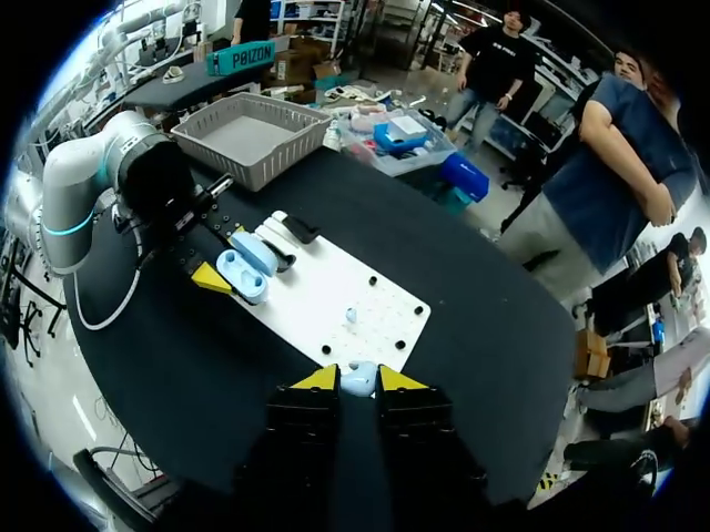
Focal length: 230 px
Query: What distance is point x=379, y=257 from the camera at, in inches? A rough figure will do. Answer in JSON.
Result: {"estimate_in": 15}
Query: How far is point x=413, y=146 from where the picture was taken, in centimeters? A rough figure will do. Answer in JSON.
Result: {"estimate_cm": 69}
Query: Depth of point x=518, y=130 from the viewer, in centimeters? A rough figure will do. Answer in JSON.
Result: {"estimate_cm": 188}
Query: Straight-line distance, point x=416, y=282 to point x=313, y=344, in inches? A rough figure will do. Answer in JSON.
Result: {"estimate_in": 7}
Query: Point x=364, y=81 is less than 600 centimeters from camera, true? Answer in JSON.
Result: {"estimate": true}
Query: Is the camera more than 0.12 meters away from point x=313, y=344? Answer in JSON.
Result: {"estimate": true}
